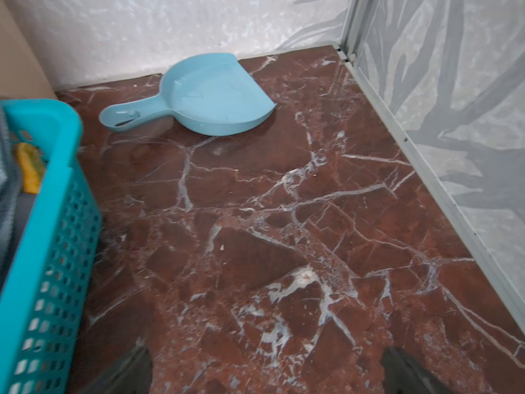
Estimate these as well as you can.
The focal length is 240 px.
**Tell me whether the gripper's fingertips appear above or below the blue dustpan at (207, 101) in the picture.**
below

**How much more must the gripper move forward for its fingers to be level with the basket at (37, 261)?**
approx. 4.9 cm

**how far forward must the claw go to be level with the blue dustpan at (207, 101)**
approx. 30.2 cm

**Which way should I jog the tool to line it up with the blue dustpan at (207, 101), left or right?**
left

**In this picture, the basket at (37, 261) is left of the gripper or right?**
left

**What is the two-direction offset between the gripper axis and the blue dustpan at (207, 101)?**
left 8.4 cm; up 7.1 cm

